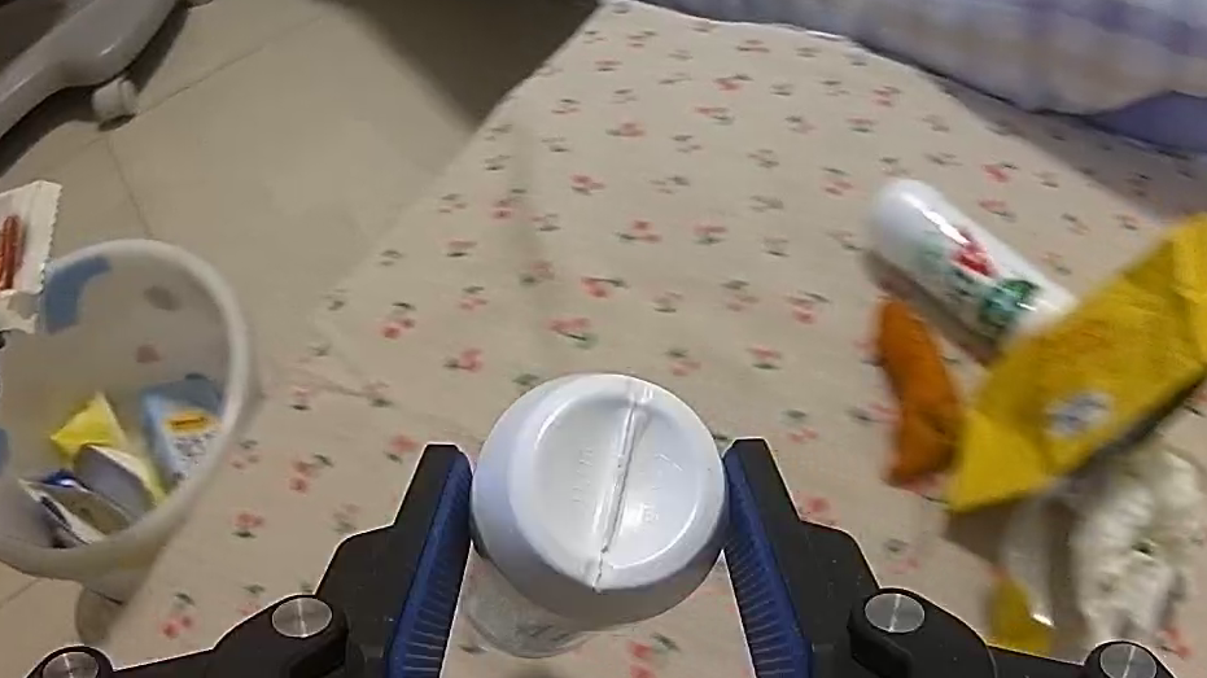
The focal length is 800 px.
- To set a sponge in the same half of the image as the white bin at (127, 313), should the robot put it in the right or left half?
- Left.
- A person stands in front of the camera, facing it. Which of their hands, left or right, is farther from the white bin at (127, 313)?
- Left.
